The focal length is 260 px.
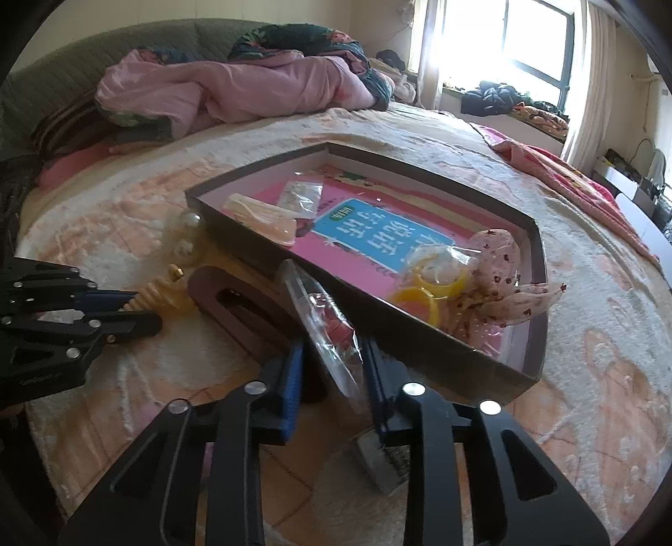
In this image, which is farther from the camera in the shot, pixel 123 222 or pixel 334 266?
pixel 123 222

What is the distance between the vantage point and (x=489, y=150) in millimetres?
621

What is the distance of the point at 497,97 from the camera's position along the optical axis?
5.436 ft

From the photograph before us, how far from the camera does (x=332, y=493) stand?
0.08m

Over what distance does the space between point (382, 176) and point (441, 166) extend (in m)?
0.17

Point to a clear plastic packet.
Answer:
(328,332)

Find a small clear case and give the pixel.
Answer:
(382, 458)

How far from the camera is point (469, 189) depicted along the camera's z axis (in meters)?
0.26

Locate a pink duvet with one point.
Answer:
[235, 93]

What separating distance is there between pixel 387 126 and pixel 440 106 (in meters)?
2.12

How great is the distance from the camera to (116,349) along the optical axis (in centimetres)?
11.7

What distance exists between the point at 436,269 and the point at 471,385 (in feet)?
0.25

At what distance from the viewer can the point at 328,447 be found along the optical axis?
99 mm

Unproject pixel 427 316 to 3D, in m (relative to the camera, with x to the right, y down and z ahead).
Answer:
(0.054, 0.023, 0.139)

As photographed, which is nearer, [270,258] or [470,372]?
[470,372]

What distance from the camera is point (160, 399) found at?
0.10m

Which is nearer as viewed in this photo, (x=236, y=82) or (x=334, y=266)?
(x=334, y=266)

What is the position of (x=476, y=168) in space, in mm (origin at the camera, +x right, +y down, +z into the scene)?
(291, -219, 435)

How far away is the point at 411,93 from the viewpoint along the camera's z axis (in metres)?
1.72

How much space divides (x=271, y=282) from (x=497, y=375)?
0.496ft
